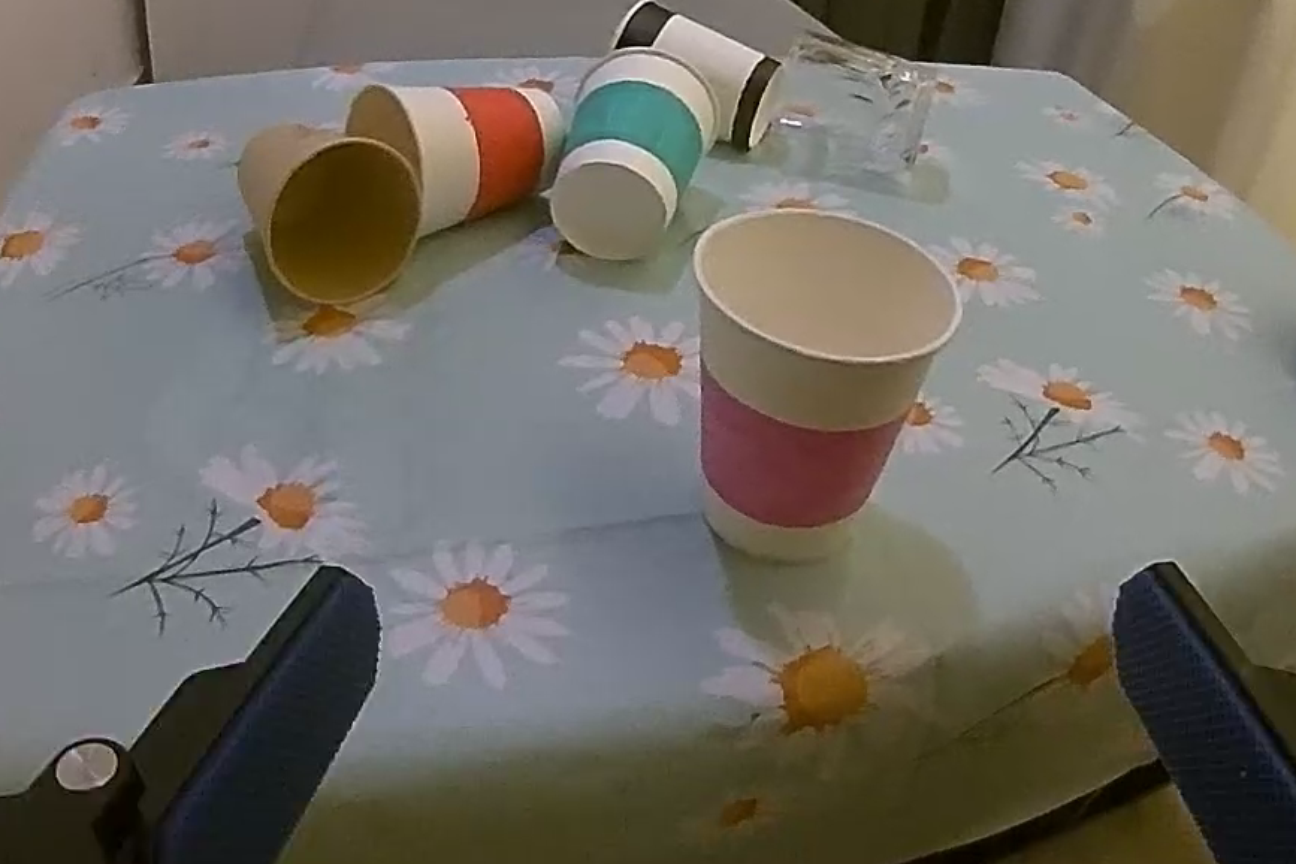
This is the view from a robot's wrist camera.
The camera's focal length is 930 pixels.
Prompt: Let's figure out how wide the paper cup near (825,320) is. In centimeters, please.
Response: 6.0 centimetres.

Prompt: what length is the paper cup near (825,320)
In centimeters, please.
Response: 10.4 centimetres.

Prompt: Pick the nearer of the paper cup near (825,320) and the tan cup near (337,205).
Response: The paper cup.

